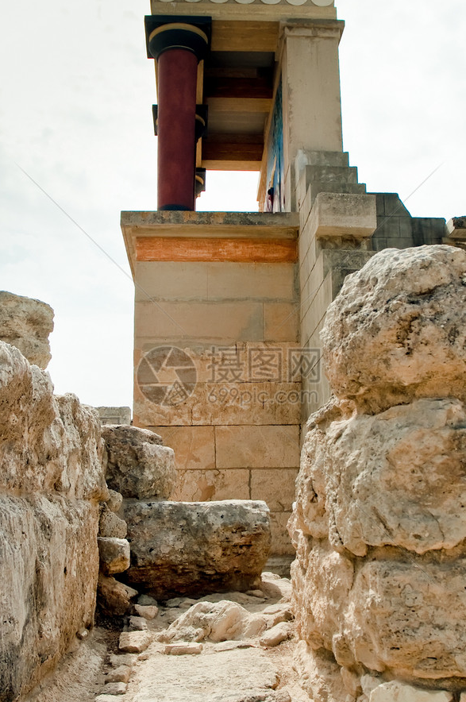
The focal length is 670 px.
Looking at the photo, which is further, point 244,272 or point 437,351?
point 244,272

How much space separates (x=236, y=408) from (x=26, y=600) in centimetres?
424

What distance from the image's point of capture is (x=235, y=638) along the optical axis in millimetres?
2247

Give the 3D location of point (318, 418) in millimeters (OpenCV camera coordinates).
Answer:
(252, 198, 1975)

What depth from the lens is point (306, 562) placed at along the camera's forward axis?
2.00 meters

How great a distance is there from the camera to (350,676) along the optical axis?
5.01 feet

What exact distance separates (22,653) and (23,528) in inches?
11.2

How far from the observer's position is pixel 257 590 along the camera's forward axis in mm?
2925

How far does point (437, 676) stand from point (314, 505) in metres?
0.62

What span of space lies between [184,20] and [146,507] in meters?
5.90

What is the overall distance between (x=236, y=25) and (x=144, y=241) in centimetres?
279

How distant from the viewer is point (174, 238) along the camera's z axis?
611 centimetres

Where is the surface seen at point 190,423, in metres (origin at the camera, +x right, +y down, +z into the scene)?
(-0.37, 0.62, 5.73)

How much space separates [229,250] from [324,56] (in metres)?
2.32

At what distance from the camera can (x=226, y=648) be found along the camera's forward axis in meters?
2.13

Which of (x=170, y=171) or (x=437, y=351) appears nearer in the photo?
(x=437, y=351)

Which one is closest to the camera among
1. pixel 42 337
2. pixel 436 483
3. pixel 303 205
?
pixel 436 483

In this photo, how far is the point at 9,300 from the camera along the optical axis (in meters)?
3.80

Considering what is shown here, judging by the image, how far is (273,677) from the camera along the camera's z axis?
1.78m

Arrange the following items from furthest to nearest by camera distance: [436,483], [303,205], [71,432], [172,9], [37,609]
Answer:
[172,9]
[303,205]
[71,432]
[37,609]
[436,483]

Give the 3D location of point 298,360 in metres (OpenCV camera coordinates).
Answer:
(0.57, 0.08, 5.90)

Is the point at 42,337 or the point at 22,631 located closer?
the point at 22,631

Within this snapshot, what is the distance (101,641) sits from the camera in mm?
2243
